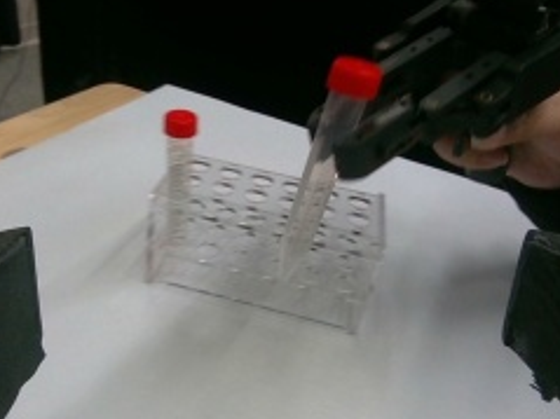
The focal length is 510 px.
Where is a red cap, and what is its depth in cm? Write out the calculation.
Position in the image: (354, 73)
Edges: (330, 68), (377, 84)
Size in pixels = sqrt((377 - 330)**2 + (84 - 68)**2) = 50 px
Physical size ~ 2.0 cm
Distance from the camera = focal length * physical size / size in pixels = 510 * 2.0 / 50 = 20.4 cm
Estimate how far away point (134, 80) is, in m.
1.557
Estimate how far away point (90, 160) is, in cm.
50.8
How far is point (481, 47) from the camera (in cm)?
24.4
